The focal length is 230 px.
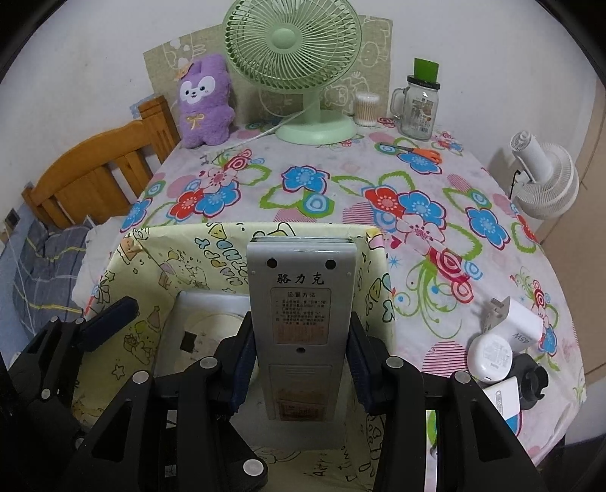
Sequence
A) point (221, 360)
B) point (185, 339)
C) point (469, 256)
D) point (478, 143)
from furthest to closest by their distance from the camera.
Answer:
point (478, 143), point (469, 256), point (185, 339), point (221, 360)

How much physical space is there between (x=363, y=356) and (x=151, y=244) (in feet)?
0.569

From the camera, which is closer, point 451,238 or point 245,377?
point 245,377

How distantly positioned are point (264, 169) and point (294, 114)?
0.201m

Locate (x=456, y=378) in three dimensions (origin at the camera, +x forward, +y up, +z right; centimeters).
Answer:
(6.2, -4.3, 5.6)

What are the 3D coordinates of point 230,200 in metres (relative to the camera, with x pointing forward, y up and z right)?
(0.319, 0.086, -0.101)

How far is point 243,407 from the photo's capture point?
15.6 cm

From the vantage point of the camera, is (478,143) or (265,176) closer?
(265,176)

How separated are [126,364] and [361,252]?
0.198m

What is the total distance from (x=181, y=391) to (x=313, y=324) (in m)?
0.061

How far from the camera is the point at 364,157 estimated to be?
0.365 m

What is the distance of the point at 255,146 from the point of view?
418 mm

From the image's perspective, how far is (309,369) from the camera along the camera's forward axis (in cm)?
10.7

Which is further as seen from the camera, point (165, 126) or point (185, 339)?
point (165, 126)

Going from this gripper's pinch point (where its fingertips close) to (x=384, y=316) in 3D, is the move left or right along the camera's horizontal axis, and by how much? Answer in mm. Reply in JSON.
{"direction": "right", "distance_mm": 39}

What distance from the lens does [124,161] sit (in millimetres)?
505

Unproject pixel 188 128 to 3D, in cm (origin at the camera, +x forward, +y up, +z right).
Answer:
(41.0, 28.7, -24.6)

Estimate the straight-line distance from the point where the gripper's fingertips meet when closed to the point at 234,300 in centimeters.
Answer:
10.2

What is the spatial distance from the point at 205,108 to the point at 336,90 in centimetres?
30.7

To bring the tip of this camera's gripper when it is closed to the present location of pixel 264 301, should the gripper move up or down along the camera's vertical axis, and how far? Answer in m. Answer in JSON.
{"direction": "up", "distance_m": 0.019}

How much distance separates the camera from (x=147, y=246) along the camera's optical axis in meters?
0.164

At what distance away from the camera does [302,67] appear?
0.864 ft

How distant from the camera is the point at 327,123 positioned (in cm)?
41.6

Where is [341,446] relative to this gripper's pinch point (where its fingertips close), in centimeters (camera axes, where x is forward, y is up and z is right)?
(0.3, -10.4, 2.9)

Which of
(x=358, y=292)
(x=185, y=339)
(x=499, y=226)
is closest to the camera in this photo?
(x=358, y=292)

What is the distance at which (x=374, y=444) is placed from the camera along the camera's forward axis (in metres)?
0.084

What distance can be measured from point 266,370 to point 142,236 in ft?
0.455
